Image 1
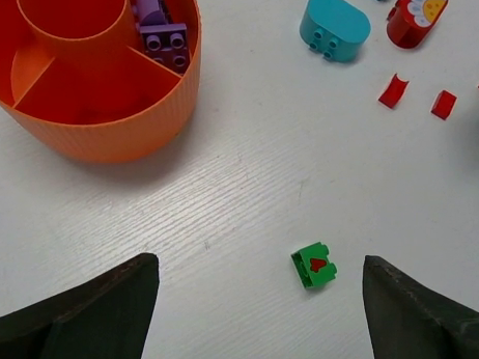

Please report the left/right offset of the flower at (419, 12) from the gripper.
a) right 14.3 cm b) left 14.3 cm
a) right 14.3 cm
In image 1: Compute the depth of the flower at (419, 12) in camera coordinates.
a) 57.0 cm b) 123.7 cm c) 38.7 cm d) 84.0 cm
c) 38.7 cm
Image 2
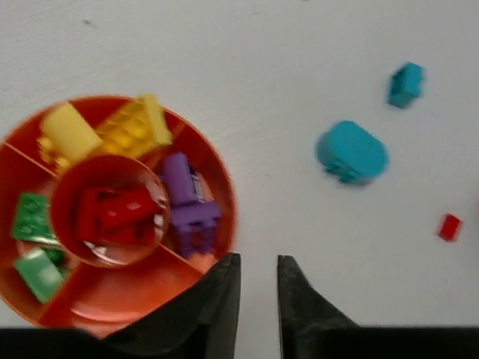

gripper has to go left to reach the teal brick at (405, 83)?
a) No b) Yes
a) No
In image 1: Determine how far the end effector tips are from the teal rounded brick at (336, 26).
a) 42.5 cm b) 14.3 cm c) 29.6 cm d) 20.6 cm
c) 29.6 cm
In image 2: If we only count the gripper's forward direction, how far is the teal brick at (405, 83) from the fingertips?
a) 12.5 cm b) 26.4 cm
b) 26.4 cm
